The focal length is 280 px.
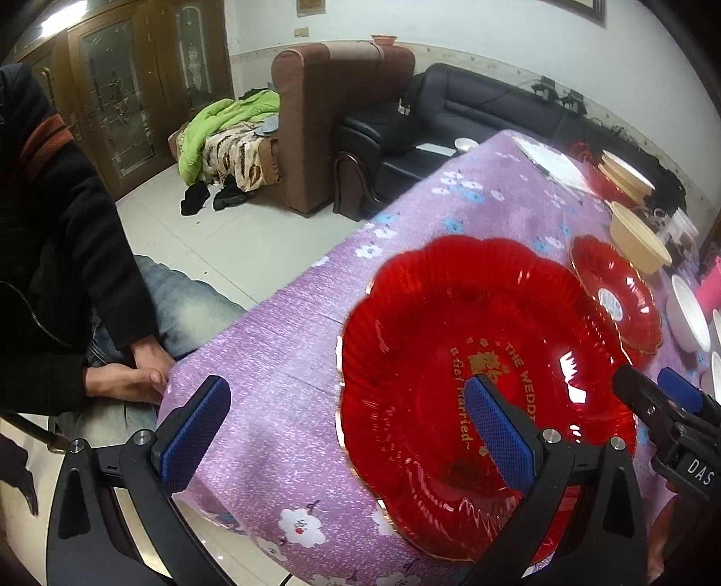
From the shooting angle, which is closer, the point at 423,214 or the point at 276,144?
the point at 423,214

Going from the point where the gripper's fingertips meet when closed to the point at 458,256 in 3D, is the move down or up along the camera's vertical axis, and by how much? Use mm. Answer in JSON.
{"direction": "up", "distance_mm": 61}

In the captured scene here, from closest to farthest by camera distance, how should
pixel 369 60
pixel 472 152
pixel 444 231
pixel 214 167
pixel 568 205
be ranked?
pixel 444 231 → pixel 568 205 → pixel 472 152 → pixel 369 60 → pixel 214 167

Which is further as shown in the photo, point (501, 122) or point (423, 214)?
point (501, 122)

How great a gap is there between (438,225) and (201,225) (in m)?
1.611

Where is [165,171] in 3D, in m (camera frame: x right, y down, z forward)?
(-1.760, -1.193, 2.082)

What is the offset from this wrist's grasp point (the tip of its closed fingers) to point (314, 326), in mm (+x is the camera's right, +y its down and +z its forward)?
(-21, -15, 46)

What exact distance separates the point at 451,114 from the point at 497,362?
1.523 metres

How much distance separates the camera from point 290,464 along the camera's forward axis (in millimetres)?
122

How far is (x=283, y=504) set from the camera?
4.24 inches

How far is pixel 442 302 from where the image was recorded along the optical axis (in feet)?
0.605

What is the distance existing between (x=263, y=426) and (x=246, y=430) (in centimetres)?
1.0

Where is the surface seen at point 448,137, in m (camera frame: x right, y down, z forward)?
(0.535, -0.836, 1.235)

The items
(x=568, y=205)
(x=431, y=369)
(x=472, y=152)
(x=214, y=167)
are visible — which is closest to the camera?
(x=431, y=369)

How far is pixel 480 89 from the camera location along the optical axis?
105.0 centimetres

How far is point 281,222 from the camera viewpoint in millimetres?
1462

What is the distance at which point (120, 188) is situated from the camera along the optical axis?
1.827 meters

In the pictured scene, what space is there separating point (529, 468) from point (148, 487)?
0.098 m

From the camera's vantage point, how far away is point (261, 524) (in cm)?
10.2

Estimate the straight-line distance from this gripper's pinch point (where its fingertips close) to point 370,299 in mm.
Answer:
38

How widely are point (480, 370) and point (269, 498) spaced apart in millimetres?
147

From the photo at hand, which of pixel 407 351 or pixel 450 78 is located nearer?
pixel 407 351

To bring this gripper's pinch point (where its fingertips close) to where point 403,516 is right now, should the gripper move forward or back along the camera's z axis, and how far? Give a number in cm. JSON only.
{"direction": "back", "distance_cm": 5.1}

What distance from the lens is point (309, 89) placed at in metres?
0.919

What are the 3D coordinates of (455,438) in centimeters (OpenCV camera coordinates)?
(6.2, 8.2, 13.5)

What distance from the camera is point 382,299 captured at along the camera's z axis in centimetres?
15.5

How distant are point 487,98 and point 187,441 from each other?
1657mm
